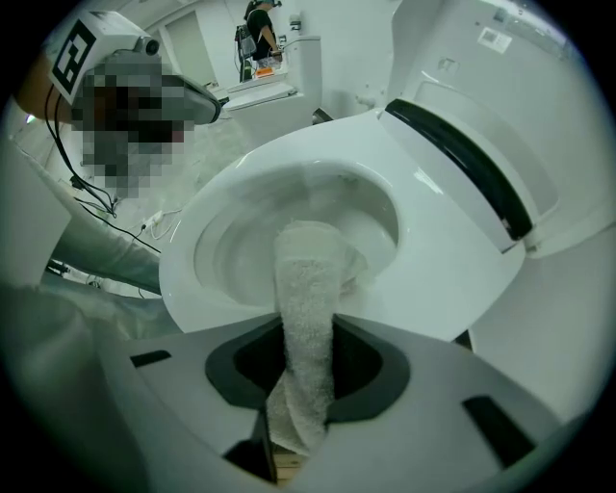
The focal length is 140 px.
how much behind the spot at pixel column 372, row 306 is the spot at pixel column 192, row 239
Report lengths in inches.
Around 2.4 in.

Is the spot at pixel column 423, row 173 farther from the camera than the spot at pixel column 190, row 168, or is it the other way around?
The spot at pixel column 190, row 168.

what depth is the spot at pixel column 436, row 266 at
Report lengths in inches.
Around 4.9 in.

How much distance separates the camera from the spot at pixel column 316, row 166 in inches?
Around 9.1 in.

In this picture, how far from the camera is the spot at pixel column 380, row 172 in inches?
Around 7.6 in.

